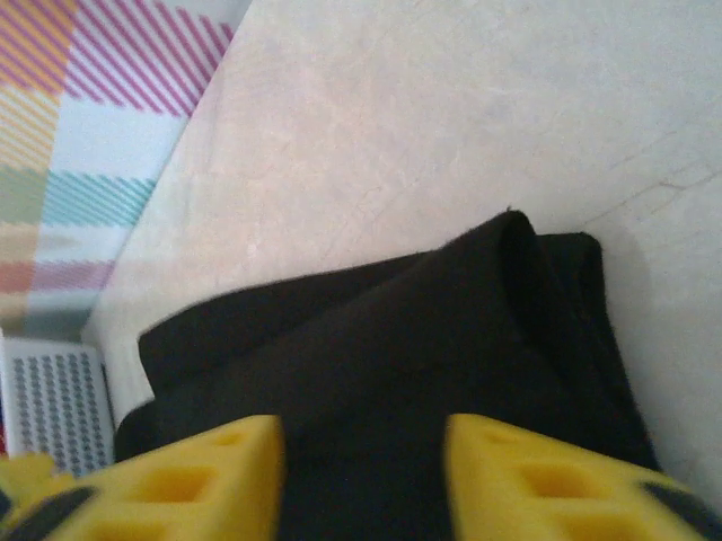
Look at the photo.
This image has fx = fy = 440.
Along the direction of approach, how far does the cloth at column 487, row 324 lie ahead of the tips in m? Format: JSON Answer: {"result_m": 0.038}
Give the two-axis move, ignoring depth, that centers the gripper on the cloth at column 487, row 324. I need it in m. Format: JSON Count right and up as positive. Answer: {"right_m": 0.035, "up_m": 0.004}
